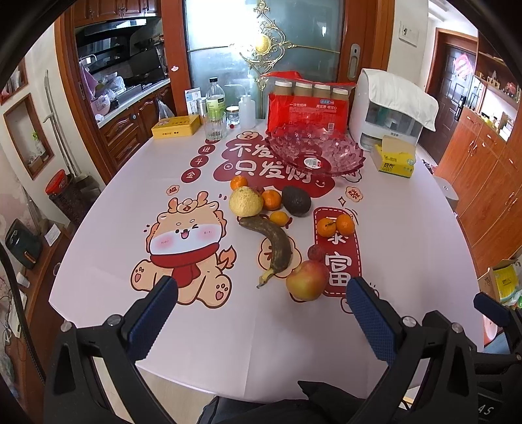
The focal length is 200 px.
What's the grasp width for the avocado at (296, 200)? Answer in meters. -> 0.065 meters
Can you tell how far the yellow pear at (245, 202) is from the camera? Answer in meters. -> 0.371 meters
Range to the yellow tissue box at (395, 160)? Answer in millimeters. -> 503 millimeters
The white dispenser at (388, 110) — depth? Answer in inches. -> 18.8 inches
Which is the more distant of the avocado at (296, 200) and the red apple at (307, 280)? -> The avocado
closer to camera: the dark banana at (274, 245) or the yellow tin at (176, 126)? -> The dark banana
